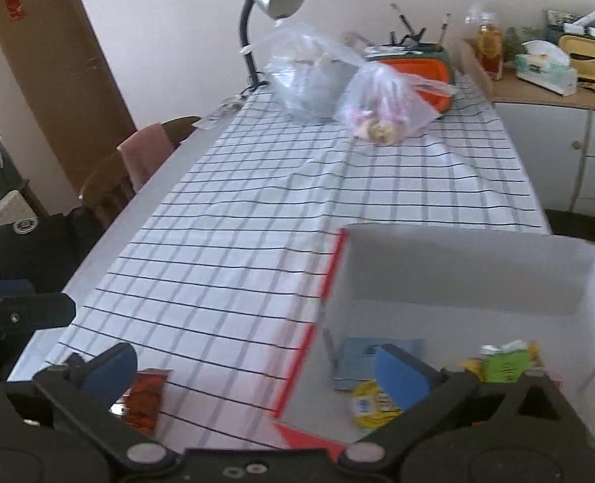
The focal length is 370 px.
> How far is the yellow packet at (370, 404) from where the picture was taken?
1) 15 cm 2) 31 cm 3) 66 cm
2
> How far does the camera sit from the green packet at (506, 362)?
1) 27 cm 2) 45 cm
1
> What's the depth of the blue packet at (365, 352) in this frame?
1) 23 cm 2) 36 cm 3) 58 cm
2
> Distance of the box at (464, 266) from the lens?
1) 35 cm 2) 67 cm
1
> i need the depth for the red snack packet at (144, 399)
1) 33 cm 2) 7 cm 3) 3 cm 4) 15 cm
1
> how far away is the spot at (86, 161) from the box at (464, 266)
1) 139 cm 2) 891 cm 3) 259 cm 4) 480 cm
3
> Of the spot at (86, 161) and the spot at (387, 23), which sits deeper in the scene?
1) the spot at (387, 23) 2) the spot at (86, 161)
2
